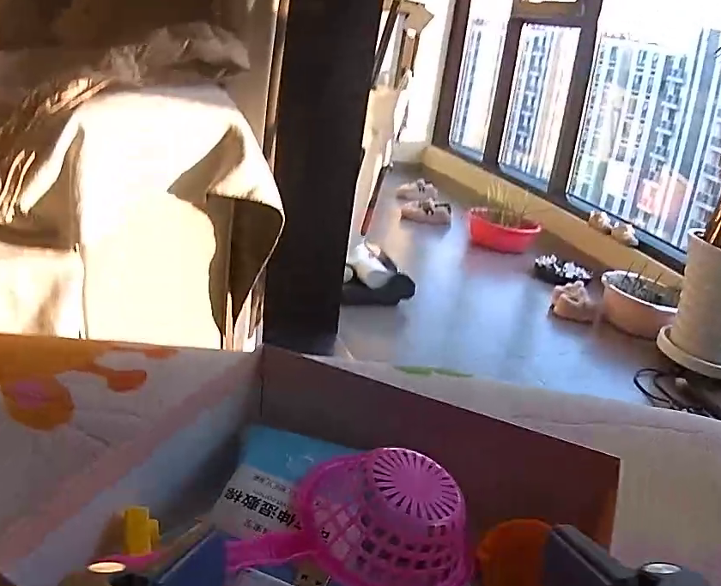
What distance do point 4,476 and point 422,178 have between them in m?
3.750

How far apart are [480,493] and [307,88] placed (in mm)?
1253

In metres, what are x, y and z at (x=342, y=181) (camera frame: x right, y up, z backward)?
(-0.044, 0.277, -1.573)

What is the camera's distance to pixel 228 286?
0.986 meters

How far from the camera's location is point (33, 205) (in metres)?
0.842

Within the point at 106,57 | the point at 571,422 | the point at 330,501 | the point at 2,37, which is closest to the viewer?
the point at 330,501

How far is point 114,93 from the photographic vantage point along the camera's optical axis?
2.899 feet

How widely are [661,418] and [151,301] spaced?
29.23 inches

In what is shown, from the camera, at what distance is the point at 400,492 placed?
0.811 ft

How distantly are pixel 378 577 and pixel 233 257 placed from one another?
0.782 m

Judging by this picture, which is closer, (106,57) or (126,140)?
(126,140)

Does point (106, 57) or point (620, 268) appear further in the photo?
point (620, 268)

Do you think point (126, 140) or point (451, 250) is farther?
point (451, 250)

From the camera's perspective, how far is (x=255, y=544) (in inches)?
9.06

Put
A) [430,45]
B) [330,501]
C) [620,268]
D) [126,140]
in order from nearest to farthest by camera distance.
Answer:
[330,501], [126,140], [620,268], [430,45]

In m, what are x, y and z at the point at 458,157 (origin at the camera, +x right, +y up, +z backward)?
(0.585, 0.829, -3.796)

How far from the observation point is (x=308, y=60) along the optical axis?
1.366 m

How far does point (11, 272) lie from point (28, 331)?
0.313ft

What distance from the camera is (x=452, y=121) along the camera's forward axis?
4066 millimetres

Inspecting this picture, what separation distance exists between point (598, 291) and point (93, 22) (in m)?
1.928

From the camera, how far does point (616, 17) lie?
2679mm

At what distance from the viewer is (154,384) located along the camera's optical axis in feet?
1.337

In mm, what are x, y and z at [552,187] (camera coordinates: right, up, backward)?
(972, 559, -3159)
